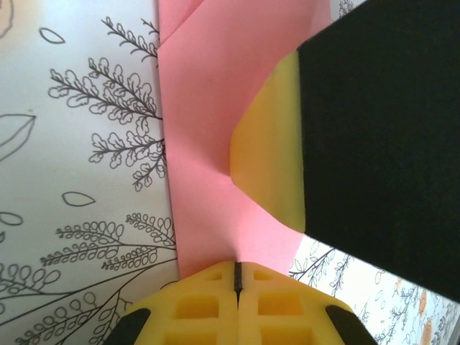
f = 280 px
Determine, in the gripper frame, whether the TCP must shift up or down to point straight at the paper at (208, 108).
up
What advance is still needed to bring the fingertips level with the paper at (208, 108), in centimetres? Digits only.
2
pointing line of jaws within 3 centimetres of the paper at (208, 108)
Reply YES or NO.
NO
